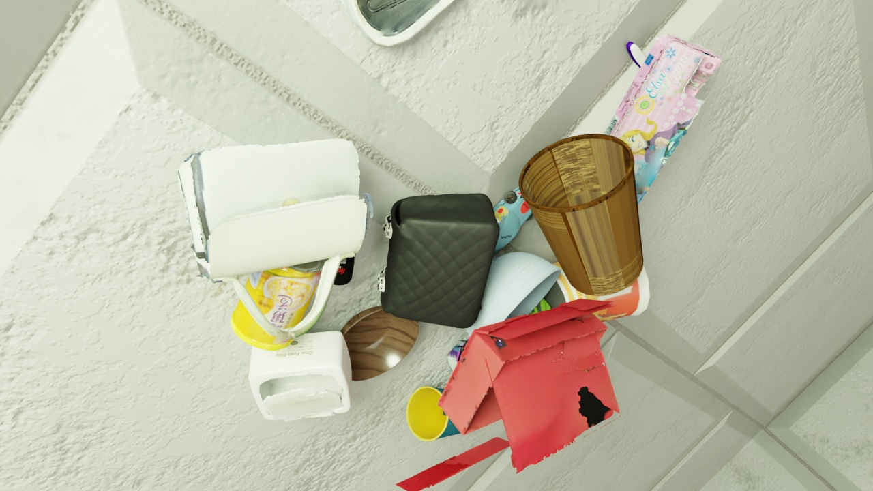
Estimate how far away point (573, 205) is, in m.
0.703
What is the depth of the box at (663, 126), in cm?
78.1
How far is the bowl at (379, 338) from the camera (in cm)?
78.1
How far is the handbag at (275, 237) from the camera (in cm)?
55.0
